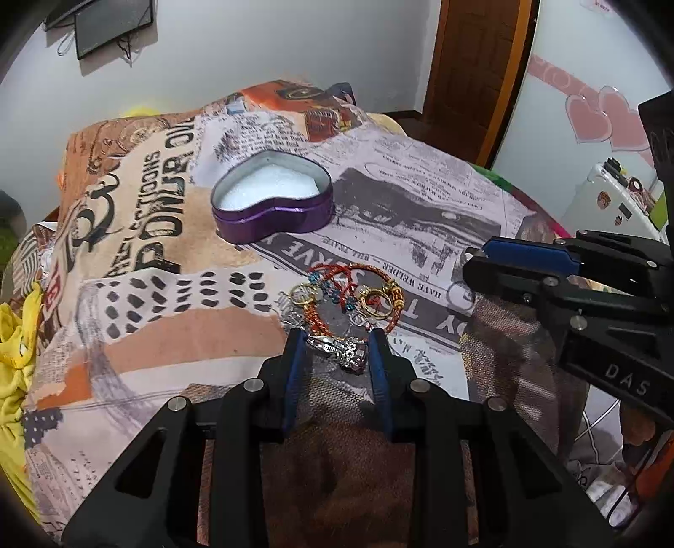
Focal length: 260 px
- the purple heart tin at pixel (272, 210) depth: 18.9 centimetres
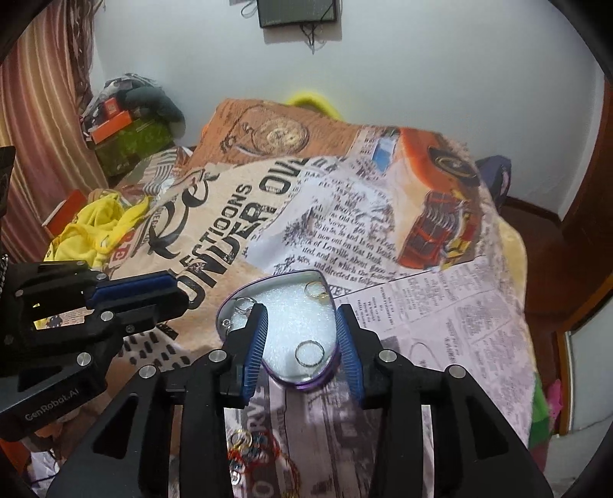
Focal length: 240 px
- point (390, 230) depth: 25.0 centimetres
